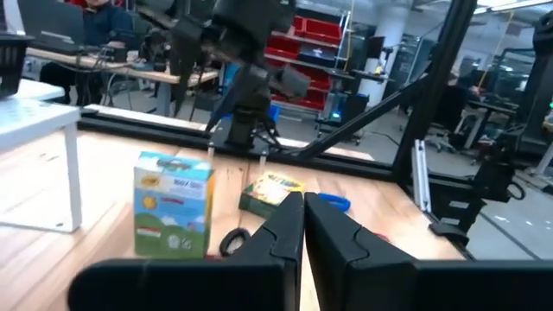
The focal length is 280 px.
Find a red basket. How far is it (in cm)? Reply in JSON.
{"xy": [323, 31], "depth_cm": 348.0}
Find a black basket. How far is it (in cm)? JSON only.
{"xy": [15, 44], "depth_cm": 23.9}
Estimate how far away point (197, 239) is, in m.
0.281
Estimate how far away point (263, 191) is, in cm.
41.4
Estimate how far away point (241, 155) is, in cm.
58.5
